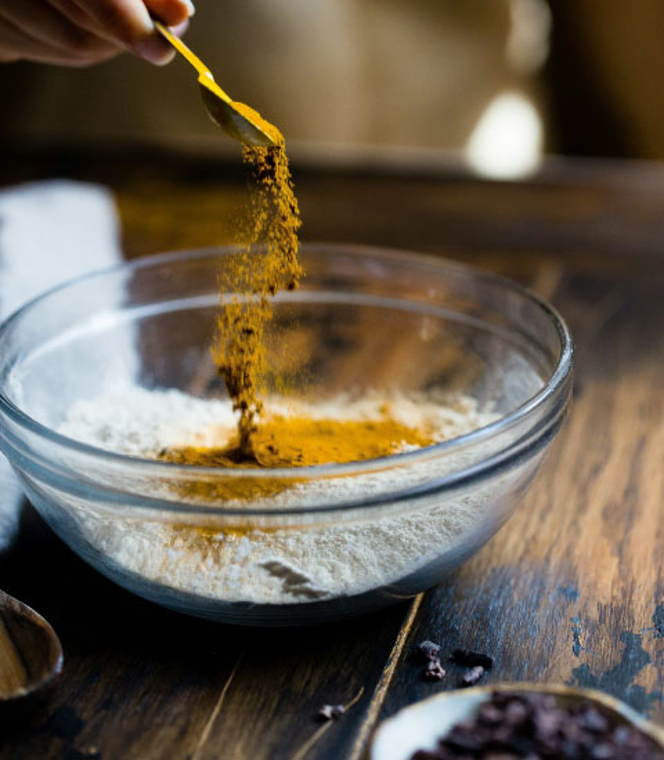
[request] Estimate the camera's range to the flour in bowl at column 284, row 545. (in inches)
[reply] Depth: 19.5in.
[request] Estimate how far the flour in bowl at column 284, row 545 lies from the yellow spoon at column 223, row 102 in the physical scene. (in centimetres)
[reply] Approximately 17.2cm.
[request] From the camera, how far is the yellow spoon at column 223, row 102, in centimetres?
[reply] 52.7cm from the camera.
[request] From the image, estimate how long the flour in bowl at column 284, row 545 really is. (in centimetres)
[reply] About 15.4cm.
